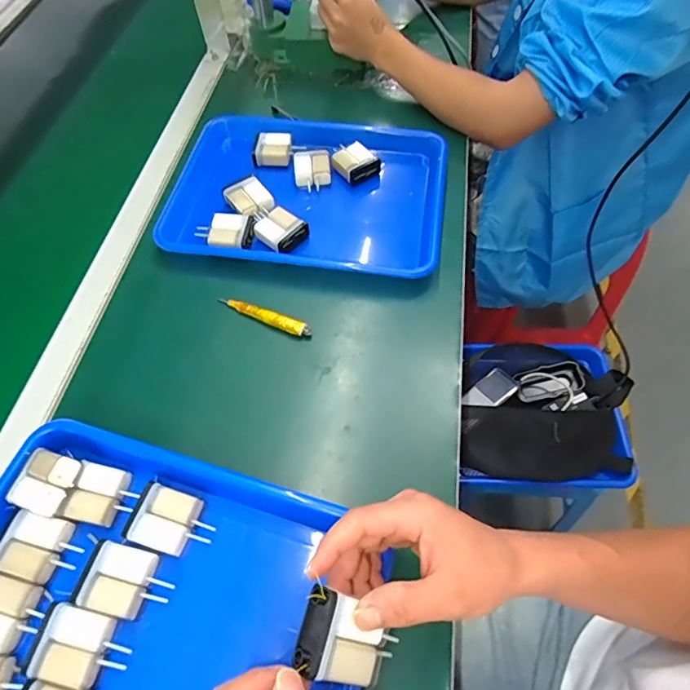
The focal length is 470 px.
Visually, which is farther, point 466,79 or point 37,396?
point 466,79

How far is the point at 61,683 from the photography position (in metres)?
0.332

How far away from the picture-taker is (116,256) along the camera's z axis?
22.61 inches

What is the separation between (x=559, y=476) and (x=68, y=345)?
0.699 metres

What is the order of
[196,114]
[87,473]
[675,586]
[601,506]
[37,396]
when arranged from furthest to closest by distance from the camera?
[601,506]
[196,114]
[37,396]
[87,473]
[675,586]

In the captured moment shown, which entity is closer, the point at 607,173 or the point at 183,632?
the point at 183,632

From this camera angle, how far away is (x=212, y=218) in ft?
1.865

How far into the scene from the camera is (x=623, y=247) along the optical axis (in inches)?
34.21

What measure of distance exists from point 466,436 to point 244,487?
0.434 meters

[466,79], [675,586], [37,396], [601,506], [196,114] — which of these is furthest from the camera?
[601,506]

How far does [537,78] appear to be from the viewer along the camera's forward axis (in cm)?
58.2

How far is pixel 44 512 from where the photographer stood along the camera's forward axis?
37.3cm

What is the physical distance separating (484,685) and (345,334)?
0.398m

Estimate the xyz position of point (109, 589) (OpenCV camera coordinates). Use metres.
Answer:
(-0.179, 0.186, 0.362)

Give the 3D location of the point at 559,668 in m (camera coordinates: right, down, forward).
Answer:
(0.207, 0.313, 0.459)

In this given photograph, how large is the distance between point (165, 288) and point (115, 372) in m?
0.112

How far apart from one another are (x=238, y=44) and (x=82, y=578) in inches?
32.07

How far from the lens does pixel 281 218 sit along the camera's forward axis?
0.568 meters

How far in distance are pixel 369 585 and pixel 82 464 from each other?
25.5cm

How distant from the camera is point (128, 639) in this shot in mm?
353

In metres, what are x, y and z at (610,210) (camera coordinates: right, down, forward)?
(0.449, -0.227, 0.803)

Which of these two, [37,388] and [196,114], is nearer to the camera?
[37,388]

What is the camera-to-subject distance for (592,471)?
738 mm
